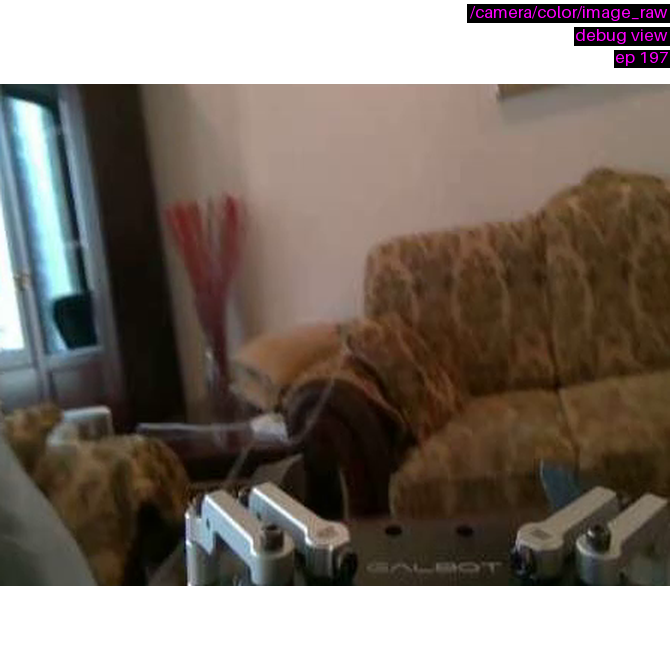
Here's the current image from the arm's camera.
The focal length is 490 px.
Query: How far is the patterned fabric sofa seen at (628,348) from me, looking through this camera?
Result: Roughly 1.71 m
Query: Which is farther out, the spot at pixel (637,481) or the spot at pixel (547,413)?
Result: The spot at pixel (547,413)
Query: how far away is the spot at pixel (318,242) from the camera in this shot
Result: Roughly 2.48 m
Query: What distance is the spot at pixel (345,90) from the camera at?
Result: Roughly 2.35 m
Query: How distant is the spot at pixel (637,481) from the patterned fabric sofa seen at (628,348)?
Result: Roughly 0.66 m
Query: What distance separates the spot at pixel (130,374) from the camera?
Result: Roughly 2.48 m
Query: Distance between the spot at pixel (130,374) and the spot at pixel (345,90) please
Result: Roughly 1.46 m
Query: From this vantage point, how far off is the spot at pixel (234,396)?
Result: Roughly 2.35 m
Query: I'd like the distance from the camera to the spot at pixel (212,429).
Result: Roughly 1.98 m
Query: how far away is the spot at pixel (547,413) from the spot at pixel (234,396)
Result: Roughly 1.42 m
